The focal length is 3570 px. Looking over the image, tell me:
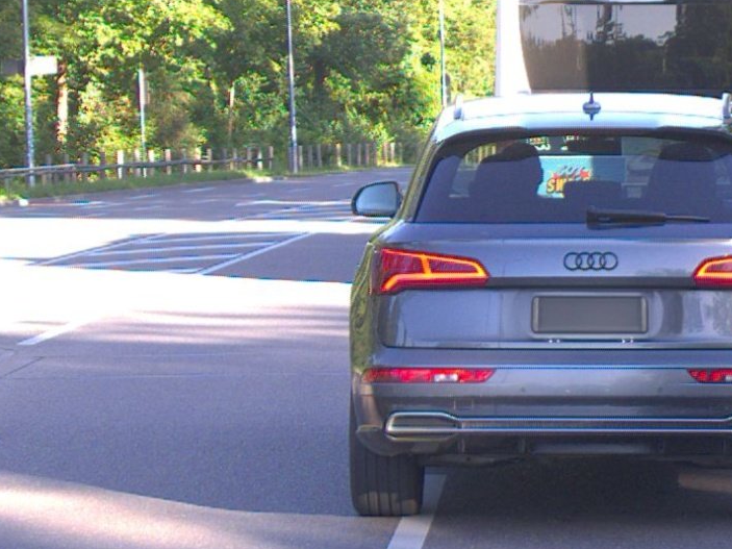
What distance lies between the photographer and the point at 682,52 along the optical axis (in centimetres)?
3097

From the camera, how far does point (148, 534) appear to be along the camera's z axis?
13.9 m

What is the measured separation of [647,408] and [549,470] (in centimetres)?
42

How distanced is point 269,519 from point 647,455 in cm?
237

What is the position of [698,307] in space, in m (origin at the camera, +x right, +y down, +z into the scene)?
(1.17, 0.11, 12.54)

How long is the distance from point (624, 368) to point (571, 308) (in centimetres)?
29

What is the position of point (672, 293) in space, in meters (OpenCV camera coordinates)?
(1.08, 0.06, 12.61)

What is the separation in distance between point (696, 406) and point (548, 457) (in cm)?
55

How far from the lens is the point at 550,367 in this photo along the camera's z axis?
12.6 m

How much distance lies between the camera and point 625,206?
42.0 feet

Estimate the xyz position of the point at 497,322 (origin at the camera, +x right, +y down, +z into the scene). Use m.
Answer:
(0.47, 0.17, 12.67)

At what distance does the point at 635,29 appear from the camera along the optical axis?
3101 cm

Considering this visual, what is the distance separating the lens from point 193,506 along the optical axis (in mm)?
14835

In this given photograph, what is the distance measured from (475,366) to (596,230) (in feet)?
2.12

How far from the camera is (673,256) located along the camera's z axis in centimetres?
1256

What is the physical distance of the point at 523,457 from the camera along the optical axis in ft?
41.2

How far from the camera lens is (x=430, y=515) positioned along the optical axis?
1326cm
